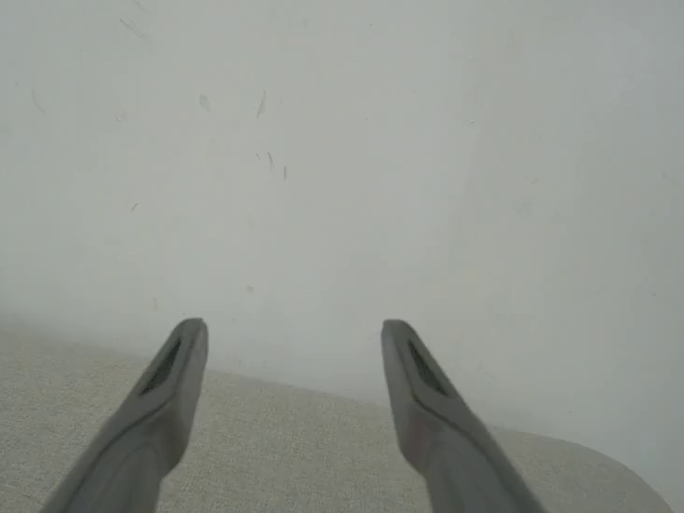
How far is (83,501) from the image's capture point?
0.198ft

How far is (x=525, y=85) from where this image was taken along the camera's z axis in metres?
0.476

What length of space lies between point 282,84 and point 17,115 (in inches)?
12.57

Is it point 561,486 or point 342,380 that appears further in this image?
point 342,380

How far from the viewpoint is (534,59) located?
0.467 meters

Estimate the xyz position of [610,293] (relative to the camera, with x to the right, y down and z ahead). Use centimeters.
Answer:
(30.3, 4.3, 54.8)

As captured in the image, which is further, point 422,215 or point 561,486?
point 422,215

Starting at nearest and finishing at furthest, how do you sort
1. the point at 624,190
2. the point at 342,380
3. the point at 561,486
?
1. the point at 561,486
2. the point at 624,190
3. the point at 342,380

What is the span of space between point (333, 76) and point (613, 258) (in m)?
0.363

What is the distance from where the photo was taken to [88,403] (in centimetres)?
36.3

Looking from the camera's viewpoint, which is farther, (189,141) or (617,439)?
(617,439)

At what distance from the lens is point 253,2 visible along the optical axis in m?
0.459

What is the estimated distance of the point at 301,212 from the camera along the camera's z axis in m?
0.534

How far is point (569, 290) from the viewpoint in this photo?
55.1 cm

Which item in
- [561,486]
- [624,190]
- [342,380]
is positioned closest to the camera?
[561,486]

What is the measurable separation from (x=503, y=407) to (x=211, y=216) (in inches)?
17.55

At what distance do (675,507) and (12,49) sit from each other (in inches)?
40.24

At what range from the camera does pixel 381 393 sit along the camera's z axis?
615 millimetres

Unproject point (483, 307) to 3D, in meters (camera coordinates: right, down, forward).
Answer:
(0.166, 0.061, 0.565)

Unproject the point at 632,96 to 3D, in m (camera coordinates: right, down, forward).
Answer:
(0.280, -0.155, 0.474)

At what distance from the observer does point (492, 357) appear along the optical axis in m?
0.589

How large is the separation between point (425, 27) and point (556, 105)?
0.151m

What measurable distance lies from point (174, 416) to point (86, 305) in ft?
1.985
